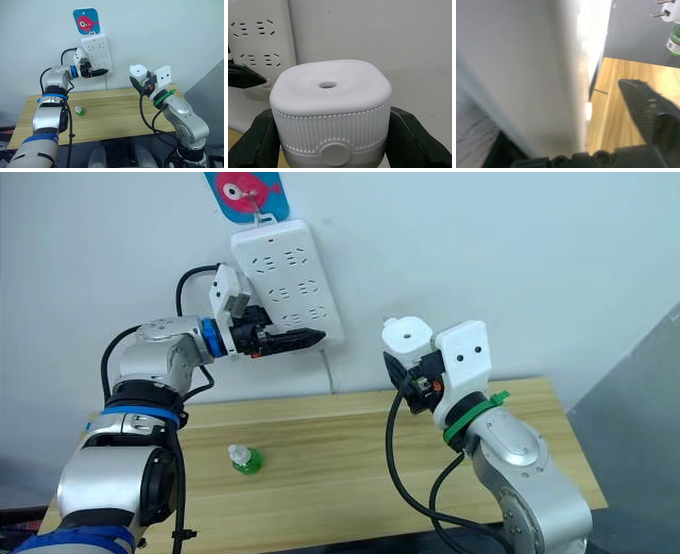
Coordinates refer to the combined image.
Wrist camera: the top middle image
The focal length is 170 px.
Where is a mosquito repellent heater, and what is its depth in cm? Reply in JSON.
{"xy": [331, 119], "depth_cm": 6.5}
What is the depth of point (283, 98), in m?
0.071
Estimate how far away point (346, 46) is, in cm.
23.0
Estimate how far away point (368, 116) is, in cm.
6.6
